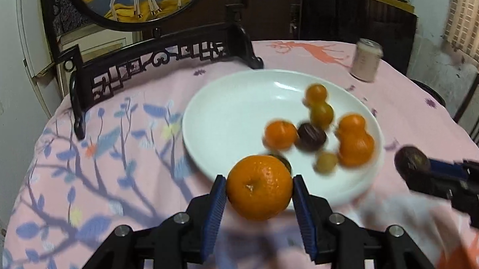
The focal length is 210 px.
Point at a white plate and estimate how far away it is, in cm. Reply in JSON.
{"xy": [227, 116], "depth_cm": 28.7}
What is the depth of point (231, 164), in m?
0.224
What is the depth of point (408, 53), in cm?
119.9
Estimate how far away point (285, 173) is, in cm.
11.5
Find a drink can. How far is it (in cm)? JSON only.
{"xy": [368, 55], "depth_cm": 38.5}
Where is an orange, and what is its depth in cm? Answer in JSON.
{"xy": [259, 183], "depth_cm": 10.8}
